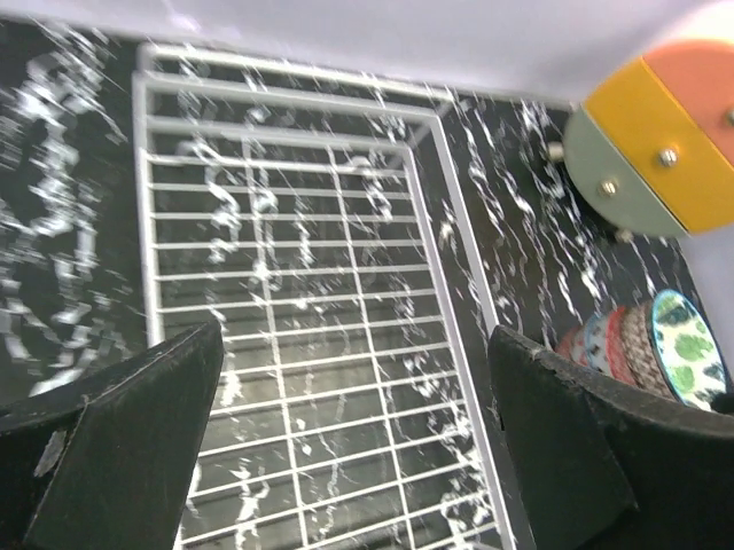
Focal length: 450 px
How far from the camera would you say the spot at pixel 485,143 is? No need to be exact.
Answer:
61 centimeters
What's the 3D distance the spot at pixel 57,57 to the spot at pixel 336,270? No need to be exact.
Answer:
32 centimeters
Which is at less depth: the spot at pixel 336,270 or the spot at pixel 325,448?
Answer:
The spot at pixel 325,448
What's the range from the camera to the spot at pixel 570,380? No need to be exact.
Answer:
10 centimeters
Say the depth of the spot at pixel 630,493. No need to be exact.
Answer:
7 centimeters
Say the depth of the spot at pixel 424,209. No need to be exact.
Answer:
52 centimeters
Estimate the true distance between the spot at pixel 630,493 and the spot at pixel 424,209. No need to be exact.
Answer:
47 centimeters
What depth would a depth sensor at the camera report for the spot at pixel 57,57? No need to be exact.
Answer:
41 centimeters
